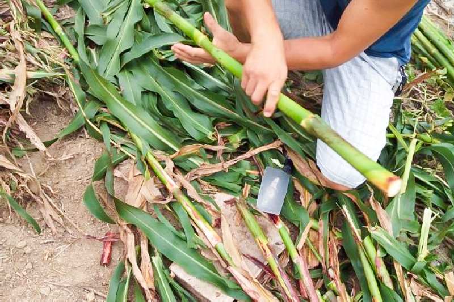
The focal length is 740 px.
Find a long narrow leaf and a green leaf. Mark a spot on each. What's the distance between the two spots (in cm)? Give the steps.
Long narrow leaf: pixel (130, 112), depth ≈ 210.7 cm
Green leaf: pixel (176, 249), depth ≈ 192.1 cm
Difference in the image plane ≈ 39.3 cm
Depth difference = 210.7 − 192.1 = 18.6 cm
Straight-line distance = √(difference in the image plane² + depth difference²) = √(39.3² + 18.6²) = 43.5 cm
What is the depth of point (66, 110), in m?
2.196
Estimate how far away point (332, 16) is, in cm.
211.2
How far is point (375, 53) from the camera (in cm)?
206.7
